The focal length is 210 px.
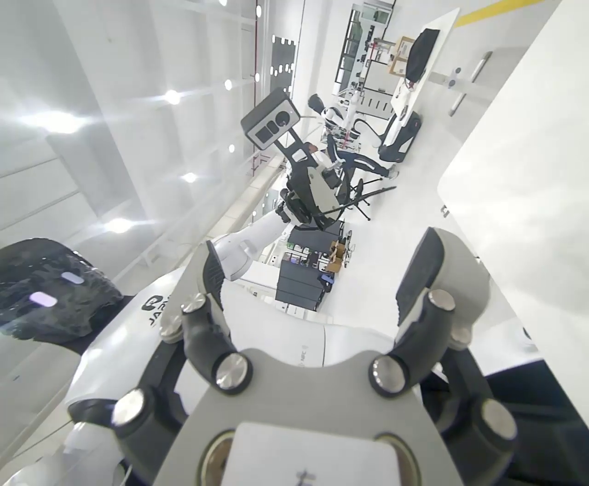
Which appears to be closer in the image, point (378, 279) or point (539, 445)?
point (539, 445)

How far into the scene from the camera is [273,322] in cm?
42.7

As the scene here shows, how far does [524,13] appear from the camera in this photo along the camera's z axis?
4.417 ft

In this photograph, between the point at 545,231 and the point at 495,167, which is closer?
the point at 545,231

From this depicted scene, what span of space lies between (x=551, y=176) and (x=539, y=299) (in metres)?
0.20

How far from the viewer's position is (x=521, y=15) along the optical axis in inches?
53.65

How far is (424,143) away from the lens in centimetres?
239.1

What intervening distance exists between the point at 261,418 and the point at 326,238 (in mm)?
5116

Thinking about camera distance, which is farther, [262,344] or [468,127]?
[468,127]

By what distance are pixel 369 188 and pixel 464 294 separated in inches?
161.99

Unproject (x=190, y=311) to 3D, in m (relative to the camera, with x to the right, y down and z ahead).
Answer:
(-0.047, 0.032, 0.078)

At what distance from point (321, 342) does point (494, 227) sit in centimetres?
42.4

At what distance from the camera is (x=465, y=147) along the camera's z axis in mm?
575

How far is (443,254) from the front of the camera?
8.0 centimetres

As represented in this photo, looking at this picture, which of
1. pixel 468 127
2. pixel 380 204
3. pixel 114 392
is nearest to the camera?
pixel 114 392

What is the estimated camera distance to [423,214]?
201.7 centimetres

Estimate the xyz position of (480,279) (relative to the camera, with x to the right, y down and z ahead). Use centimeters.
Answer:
(6.1, 1.9, 7.4)

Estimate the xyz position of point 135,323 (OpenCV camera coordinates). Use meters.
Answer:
(-0.307, 0.168, 0.356)

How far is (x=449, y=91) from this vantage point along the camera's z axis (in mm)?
2140

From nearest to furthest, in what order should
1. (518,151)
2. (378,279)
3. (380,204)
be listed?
(518,151)
(378,279)
(380,204)

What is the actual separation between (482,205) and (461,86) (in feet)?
4.23

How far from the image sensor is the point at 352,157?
10.085ft

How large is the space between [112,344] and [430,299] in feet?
1.62
